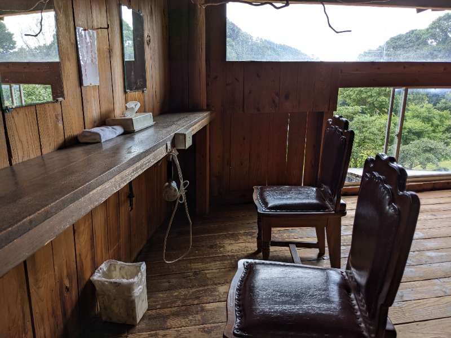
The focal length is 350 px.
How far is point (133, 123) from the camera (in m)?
1.739
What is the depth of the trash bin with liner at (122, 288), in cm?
171.5
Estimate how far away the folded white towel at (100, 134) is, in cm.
149.5
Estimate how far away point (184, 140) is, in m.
1.797
